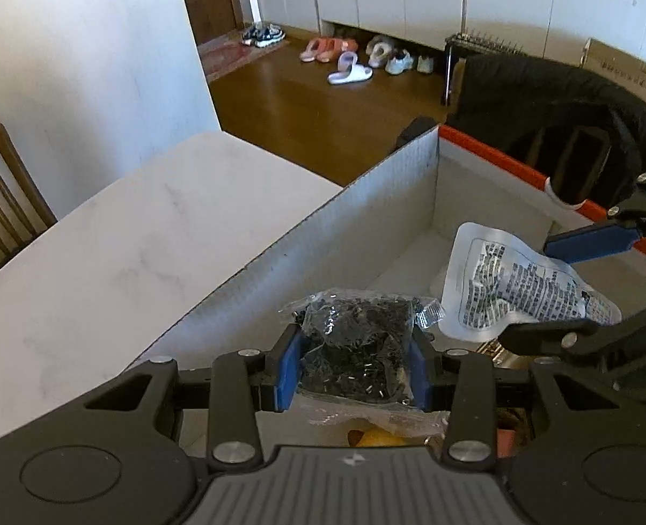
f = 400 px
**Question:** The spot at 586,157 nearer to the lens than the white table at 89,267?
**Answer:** No.

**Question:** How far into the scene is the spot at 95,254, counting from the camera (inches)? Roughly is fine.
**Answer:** 15 in.

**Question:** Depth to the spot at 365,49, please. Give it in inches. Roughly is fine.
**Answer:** 81 in.

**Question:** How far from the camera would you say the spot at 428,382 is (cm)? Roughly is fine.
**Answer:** 9 cm.

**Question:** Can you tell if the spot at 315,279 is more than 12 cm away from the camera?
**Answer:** Yes.

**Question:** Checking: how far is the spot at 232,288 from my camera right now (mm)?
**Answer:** 189 mm.

